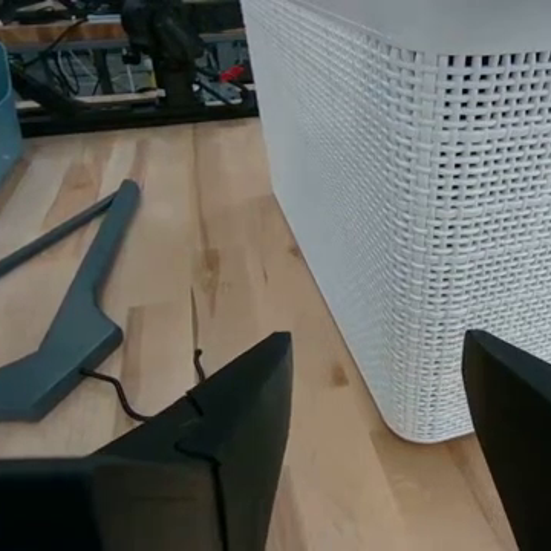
sideways move to the basket at (544, 182)	5.9 cm to the right
wrist-cam vertical offset from the gripper's centerline to the basket at (544, 182)	2.6 cm up
the basket at (544, 182) approach-axis distance ahead of gripper	7.7 cm
